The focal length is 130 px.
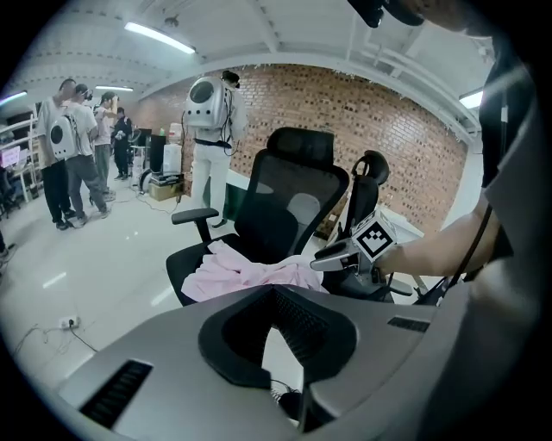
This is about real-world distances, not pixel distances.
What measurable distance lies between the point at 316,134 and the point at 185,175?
96.05 inches

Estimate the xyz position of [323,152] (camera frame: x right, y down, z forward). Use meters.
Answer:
(0.216, -0.276, 0.500)

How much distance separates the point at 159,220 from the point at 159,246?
0.524m

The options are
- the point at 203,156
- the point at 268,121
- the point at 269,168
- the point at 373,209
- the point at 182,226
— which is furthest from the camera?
the point at 268,121

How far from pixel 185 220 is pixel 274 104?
2.055m

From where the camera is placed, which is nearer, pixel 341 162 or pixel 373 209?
pixel 373 209

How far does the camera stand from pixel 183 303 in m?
0.388

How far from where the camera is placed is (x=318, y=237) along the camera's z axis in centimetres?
208.1

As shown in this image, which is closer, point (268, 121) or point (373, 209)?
point (373, 209)

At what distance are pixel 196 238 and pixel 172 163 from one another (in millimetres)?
2030

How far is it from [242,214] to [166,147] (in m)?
2.843

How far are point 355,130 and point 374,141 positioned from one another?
29.9cm

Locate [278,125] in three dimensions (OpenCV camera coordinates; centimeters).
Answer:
(7.4, -135.4, 169.0)

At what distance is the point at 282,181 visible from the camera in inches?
25.09

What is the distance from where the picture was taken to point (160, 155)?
2447 mm

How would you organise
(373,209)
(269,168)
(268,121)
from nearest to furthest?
(373,209)
(269,168)
(268,121)

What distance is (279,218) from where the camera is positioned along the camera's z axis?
0.651 metres

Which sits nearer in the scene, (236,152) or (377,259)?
(377,259)

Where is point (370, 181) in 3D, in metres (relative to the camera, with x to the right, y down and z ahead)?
(0.389, -0.141, 0.440)

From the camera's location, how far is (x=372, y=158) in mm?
504

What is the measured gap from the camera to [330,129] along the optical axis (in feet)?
4.852

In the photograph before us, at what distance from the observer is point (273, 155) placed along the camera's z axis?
656 mm

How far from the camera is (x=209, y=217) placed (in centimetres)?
63.6
